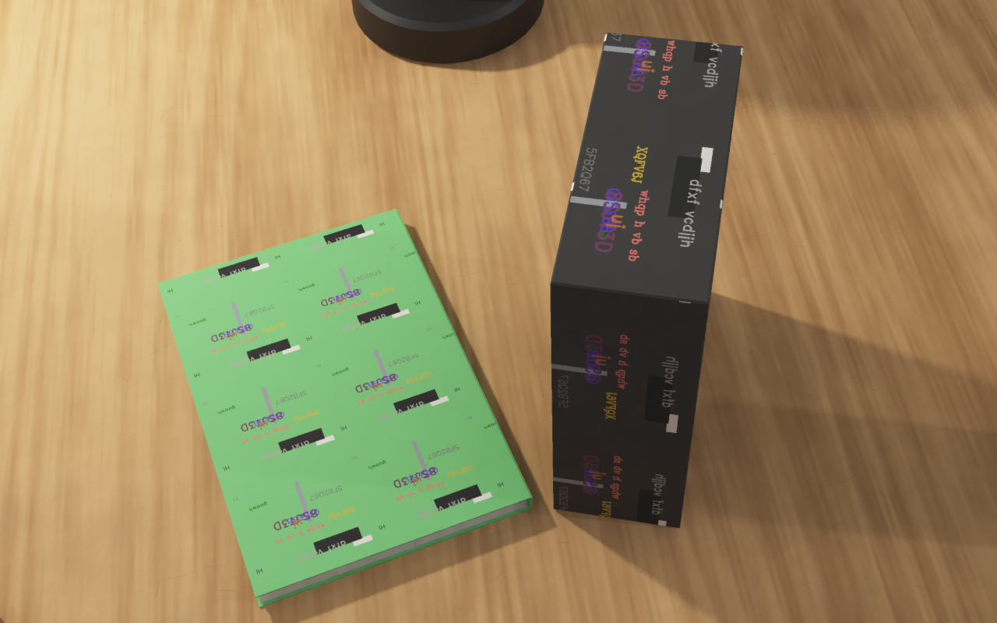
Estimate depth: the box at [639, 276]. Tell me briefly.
Roughly 22.9 inches.

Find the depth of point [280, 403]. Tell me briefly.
The camera is 30.0 inches from point [280, 403].

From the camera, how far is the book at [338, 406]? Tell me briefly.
29.9 inches from the camera.

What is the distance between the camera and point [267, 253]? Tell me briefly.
It's 32.5 inches away.

